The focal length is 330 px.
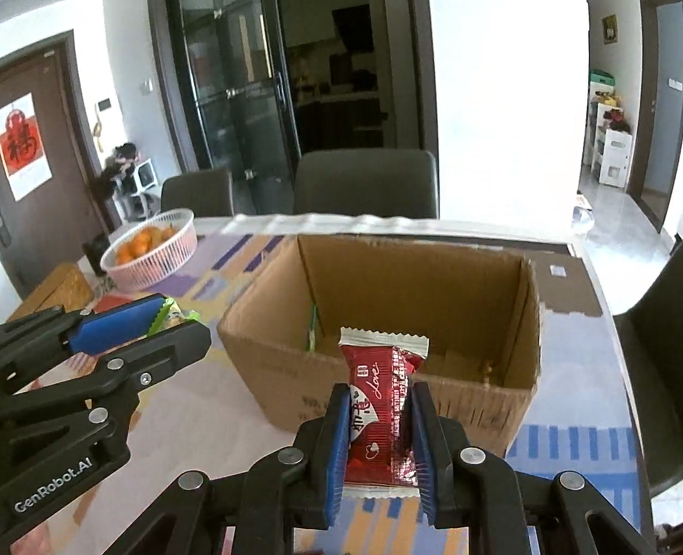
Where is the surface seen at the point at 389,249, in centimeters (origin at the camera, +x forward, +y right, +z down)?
(30.4, 4.4, -2.6)

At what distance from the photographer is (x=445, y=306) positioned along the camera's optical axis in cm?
31.4

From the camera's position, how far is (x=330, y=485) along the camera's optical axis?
6.6 cm

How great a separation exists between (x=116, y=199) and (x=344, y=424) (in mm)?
2482

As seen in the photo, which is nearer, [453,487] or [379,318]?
[453,487]

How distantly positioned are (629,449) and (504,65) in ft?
4.067

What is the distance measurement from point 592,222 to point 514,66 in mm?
1069

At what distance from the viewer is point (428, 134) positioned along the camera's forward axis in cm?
121.9

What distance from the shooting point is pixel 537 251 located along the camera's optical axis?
0.506 metres

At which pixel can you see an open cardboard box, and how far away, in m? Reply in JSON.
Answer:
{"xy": [375, 288], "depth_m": 0.336}

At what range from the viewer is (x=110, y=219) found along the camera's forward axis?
75.81 inches

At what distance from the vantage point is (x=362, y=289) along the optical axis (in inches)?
13.57

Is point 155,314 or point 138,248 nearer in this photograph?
point 155,314

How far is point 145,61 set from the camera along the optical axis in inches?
57.47

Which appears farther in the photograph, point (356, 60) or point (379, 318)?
point (356, 60)

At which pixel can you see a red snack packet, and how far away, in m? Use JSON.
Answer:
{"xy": [382, 409], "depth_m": 0.099}

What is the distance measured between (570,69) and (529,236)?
2.872ft

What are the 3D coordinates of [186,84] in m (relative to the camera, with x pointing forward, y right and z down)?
(1.577, -0.940, -1.140)

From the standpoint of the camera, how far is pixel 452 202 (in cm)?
134.7
